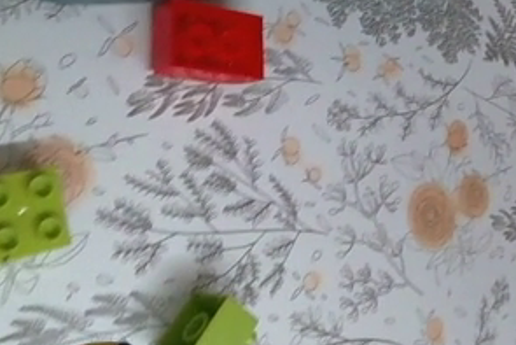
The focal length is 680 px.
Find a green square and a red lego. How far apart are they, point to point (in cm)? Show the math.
Green square: at (18, 211), depth ≈ 25.0 cm
Red lego: at (203, 42), depth ≈ 30.6 cm
Offset in the image plane ≈ 9.0 cm
Depth offset = 30.6 − 25.0 = 5.6 cm
Straight-line distance = √(offset in the image plane² + depth offset²) = √(9.0² + 5.6²) = 10.6 cm
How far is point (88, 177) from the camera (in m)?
0.29
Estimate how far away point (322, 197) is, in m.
0.36
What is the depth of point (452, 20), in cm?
44.7
